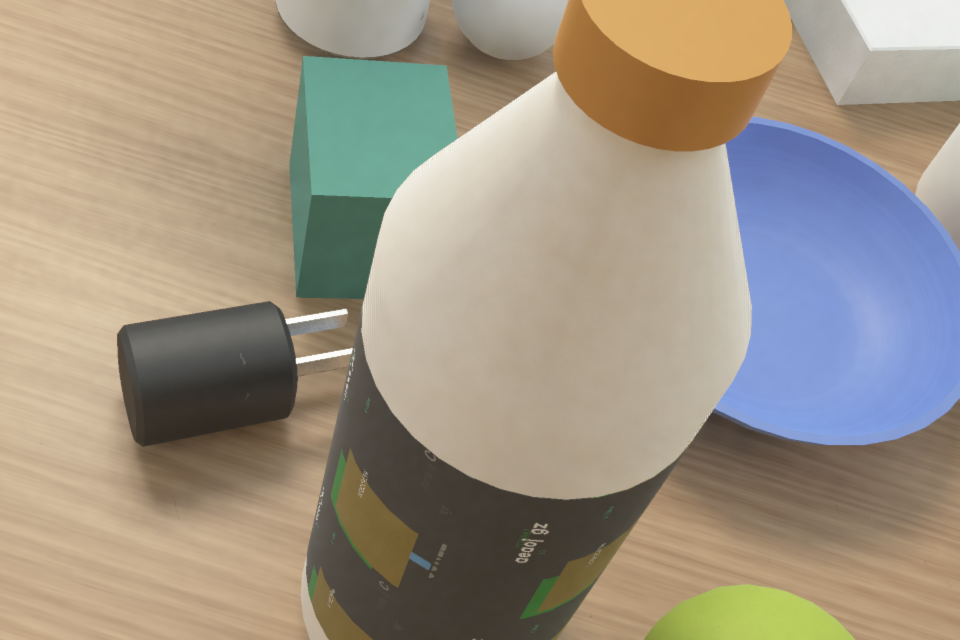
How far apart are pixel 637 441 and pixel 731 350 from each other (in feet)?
0.073

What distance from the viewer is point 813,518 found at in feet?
1.193

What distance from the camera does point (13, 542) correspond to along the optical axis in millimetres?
311

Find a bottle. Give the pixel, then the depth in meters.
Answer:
(543, 331), 0.189 meters

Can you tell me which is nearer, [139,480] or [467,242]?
[467,242]

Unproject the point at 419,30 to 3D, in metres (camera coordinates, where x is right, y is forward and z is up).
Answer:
(-0.021, 0.438, 0.101)

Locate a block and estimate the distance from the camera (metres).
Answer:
(357, 161), 0.344 metres

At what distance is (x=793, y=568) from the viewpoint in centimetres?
35.3

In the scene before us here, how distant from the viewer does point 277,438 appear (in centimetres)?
34.3

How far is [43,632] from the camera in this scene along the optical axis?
0.300 meters

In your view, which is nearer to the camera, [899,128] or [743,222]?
[743,222]

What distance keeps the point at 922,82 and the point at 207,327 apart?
296 mm

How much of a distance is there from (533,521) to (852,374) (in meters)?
0.204

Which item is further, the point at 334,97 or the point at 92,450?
the point at 334,97

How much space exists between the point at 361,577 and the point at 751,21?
0.146 metres

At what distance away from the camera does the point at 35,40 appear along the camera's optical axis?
0.408 meters

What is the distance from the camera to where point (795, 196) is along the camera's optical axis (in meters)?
0.422

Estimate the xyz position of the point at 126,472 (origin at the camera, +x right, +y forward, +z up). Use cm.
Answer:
(-9.2, 32.8, -4.0)

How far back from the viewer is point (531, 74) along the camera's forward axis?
0.448m
